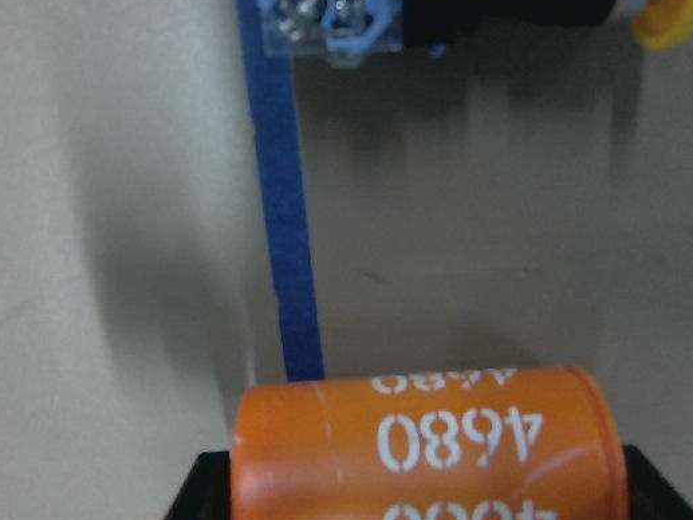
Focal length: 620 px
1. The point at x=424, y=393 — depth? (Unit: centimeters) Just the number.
13.0
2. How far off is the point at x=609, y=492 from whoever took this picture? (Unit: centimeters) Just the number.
11.9
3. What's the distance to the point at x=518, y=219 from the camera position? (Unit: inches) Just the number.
5.8
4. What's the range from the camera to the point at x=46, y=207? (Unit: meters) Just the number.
0.144
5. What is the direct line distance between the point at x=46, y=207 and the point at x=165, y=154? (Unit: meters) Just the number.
0.031
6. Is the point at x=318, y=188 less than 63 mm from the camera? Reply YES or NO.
NO
